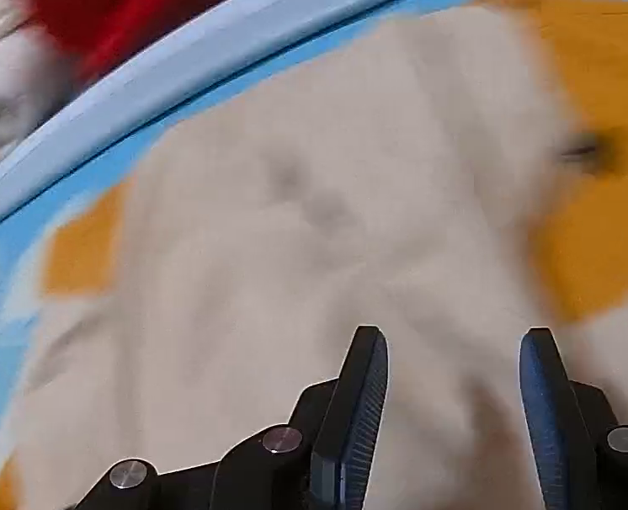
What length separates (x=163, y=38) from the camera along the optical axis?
56.9 cm

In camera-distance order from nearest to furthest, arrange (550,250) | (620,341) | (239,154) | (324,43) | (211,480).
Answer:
(211,480) → (620,341) → (550,250) → (239,154) → (324,43)

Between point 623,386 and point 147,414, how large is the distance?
23.4 centimetres

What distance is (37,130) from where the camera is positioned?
672 millimetres

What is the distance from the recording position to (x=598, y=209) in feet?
0.60

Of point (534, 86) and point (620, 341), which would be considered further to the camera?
point (534, 86)

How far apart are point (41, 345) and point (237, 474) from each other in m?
0.34

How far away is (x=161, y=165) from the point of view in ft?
1.12

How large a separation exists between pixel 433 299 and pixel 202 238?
147mm

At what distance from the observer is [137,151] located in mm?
503

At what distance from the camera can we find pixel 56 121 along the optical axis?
0.62 m

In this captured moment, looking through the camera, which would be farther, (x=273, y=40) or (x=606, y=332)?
(x=273, y=40)

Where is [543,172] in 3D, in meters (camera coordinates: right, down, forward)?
(0.097, -0.035, 0.204)

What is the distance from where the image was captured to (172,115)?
0.49 metres

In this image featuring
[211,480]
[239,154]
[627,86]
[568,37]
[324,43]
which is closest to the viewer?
[211,480]

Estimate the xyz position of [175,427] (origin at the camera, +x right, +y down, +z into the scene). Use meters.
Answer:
(-0.075, 0.088, 0.252)

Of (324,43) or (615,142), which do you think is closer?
(615,142)

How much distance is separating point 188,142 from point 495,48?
20.4cm

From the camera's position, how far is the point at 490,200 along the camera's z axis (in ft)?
0.68

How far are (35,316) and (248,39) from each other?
0.34 m

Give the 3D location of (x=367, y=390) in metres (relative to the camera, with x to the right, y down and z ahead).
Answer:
(0.010, 0.027, 0.103)

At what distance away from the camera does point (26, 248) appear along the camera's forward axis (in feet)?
1.84

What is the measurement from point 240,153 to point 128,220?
0.310ft
